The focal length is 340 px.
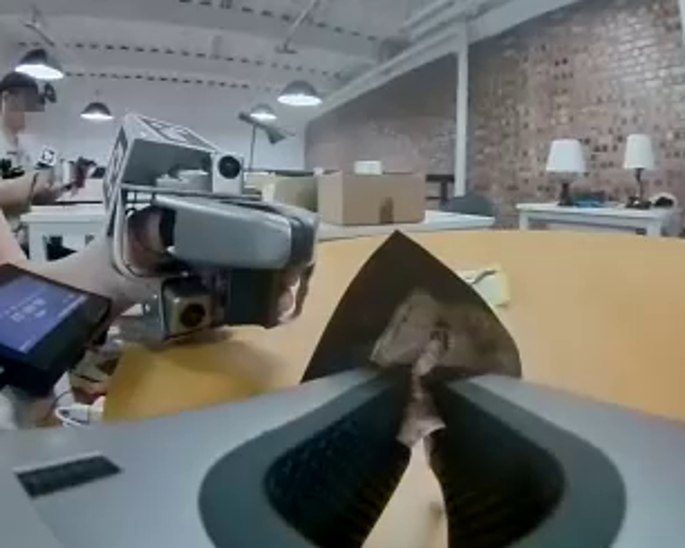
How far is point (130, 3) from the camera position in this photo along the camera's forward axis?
2.96m

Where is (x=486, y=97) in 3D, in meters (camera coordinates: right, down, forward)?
(1.263, -1.573, 2.566)

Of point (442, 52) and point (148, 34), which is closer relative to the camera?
point (442, 52)

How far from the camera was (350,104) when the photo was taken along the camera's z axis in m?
4.79

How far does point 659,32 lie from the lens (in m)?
1.18

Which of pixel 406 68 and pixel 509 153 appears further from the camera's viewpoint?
pixel 406 68

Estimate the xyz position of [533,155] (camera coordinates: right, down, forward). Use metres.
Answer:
(1.480, -0.898, 2.245)

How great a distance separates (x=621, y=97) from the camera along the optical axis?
1.53 m

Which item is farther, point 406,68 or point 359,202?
point 406,68

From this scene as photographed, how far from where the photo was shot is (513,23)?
214.6 cm

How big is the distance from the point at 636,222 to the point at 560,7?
6.475 ft

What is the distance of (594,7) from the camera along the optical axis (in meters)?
1.50

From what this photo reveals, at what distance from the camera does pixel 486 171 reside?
270.5 cm

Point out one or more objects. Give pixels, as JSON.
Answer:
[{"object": "brown sachet", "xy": [408, 289]}]

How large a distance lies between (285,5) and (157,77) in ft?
8.54

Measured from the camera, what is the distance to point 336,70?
4.82 m

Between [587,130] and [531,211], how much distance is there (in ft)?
3.15

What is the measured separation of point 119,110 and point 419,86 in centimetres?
457.8
